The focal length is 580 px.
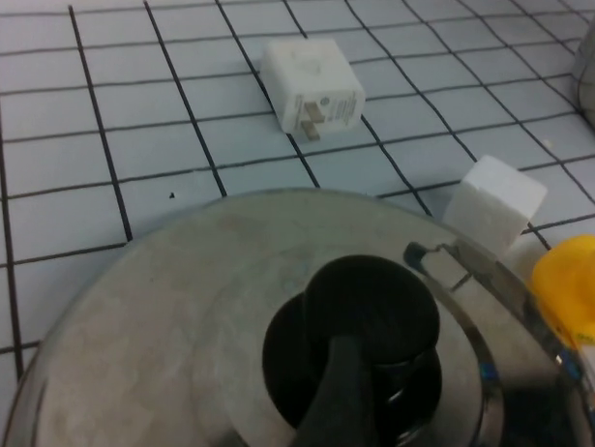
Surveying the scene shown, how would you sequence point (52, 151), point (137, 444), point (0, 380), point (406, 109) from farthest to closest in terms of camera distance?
point (406, 109)
point (52, 151)
point (0, 380)
point (137, 444)

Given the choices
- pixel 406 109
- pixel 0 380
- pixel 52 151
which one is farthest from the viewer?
pixel 406 109

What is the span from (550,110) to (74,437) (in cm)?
33.1

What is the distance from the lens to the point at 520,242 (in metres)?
0.28

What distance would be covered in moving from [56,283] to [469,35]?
1.090 feet

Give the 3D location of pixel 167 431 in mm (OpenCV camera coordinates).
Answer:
(-35, 55, 155)

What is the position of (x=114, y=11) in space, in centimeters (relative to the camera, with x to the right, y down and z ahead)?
(-11.7, -13.7, 38.0)

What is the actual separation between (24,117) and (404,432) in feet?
0.79

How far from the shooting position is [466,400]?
0.17 meters

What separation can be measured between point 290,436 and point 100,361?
60 millimetres

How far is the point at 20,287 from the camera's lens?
22.5 centimetres

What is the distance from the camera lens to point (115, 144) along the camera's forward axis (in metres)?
0.29

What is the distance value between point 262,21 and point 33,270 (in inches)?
9.54

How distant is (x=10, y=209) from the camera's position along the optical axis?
25.1cm

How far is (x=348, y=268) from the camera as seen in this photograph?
0.15 metres

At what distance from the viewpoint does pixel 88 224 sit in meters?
0.25

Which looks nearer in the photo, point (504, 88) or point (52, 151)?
point (52, 151)

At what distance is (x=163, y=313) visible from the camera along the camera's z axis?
18.0cm

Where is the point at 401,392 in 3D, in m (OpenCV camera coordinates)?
(0.027, 0.044, 0.153)

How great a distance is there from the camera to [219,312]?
179 millimetres

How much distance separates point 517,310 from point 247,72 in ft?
0.73

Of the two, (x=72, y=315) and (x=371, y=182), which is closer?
(x=72, y=315)

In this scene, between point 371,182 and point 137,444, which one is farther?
point 371,182
